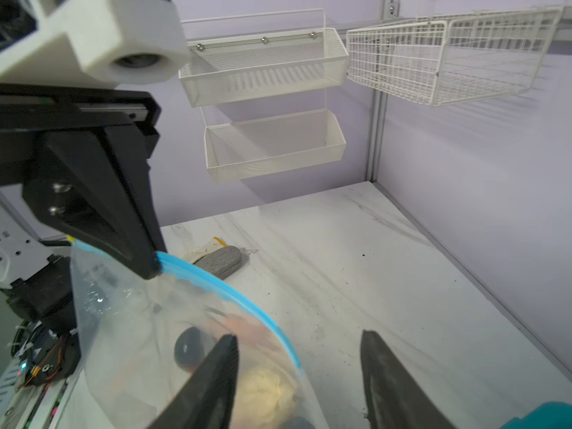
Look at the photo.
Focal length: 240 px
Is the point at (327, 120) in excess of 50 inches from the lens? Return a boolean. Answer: False
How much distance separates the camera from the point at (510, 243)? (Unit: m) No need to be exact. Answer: Approx. 0.39 metres.
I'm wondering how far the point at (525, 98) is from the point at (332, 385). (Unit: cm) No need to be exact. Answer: Approx. 49 centimetres.
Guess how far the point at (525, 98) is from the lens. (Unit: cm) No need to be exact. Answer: Approx. 33 centimetres.
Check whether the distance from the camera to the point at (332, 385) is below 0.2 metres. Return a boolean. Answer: False
